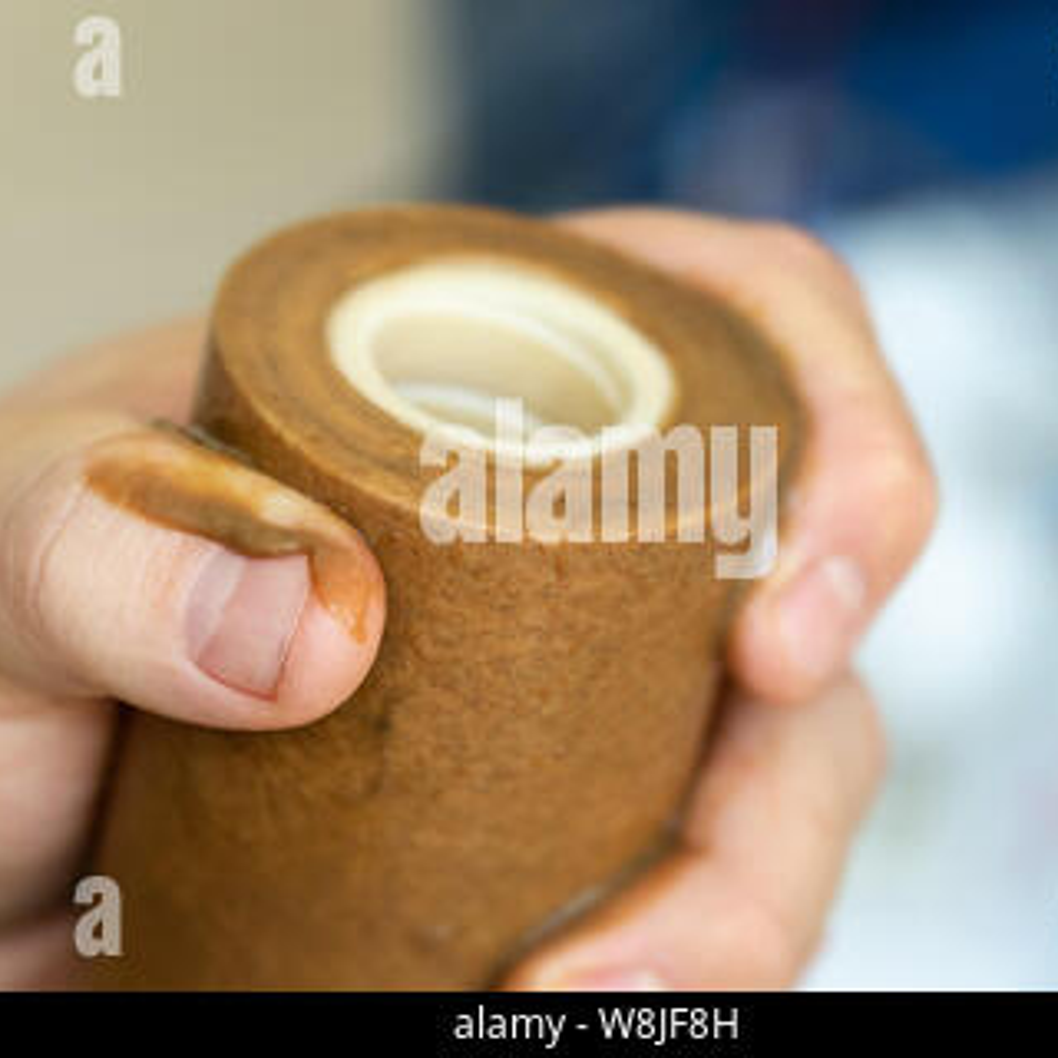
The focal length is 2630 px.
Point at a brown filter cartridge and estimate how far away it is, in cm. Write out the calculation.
Pixel: (477, 616)
Edge pixels: (312, 986), (583, 239)
Size in the image = sqrt((583 - 312)^2 + (986 - 239)^2) = 795 px
Real size: about 8.3 cm
Distance = focal length * real size / size in the image = 2630 * 8.3 / 795 = 27.5 cm
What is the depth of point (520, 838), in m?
0.276
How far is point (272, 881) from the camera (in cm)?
27.6
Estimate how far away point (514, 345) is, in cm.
28.8
